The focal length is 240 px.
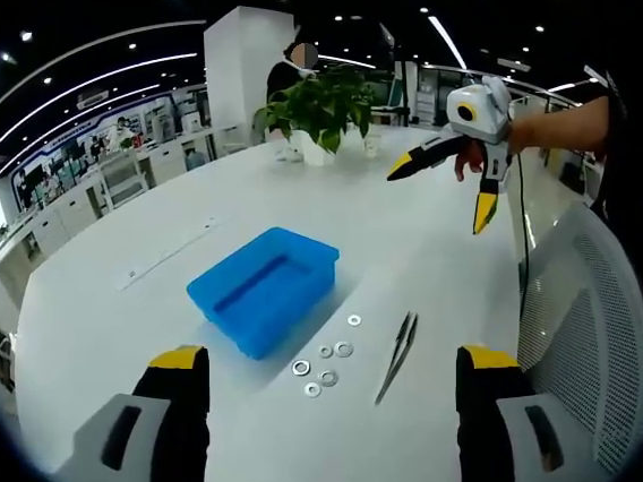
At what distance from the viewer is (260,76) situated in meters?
2.62

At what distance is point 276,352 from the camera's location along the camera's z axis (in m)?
0.24

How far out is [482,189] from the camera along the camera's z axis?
22.6cm

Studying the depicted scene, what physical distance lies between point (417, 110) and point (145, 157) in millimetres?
6039

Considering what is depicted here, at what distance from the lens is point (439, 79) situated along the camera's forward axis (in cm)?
452.0

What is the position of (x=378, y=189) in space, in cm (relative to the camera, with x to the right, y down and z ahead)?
(14.5, -13.2, 58.8)

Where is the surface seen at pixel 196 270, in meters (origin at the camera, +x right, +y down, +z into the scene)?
(-0.212, 0.050, 0.364)

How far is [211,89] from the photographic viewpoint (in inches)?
111.04

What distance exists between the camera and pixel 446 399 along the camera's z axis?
17.3 centimetres

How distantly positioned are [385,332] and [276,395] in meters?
0.14

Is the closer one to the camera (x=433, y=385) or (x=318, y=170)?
(x=433, y=385)

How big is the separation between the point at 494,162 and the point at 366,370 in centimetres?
28.4

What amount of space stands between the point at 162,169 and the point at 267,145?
5.393 feet

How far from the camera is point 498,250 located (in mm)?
352

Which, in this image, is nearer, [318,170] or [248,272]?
[248,272]

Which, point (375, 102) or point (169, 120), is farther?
point (169, 120)

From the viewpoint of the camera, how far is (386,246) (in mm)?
391

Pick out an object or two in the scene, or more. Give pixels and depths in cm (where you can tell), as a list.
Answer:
- white mesh chair [581,321]
- washers [331,379]: 21.2 cm
